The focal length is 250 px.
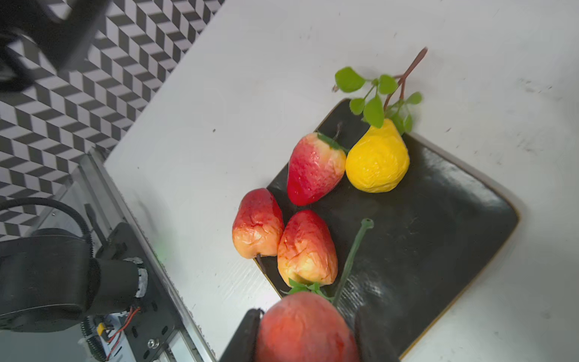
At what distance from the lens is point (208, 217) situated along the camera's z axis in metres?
0.33

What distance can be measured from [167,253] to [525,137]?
1.349 feet

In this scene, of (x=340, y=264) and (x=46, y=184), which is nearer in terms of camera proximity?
(x=340, y=264)

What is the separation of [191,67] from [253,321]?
0.46m

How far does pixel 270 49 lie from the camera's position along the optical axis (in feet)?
1.25

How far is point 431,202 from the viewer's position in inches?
9.19

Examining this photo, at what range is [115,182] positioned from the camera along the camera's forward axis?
0.43 metres

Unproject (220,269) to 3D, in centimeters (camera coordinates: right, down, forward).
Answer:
(-8.4, 9.9, 30.7)

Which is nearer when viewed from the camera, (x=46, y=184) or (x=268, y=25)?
(x=268, y=25)

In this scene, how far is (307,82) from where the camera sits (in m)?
0.33

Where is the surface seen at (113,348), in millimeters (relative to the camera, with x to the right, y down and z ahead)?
(-228, 202, 329)

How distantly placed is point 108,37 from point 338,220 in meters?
0.48

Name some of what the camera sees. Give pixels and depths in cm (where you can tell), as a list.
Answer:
- dark square plate (442,219): 22.7 cm
- red fruit (306,344): 7.5 cm
- leafy twig (375,112)
- strawberry (313,170): 25.0 cm

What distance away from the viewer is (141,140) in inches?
17.26

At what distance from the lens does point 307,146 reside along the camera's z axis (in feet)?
0.83

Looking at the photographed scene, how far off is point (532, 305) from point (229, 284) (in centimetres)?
27.3

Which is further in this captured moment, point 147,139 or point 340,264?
point 147,139

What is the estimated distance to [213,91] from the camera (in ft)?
1.32
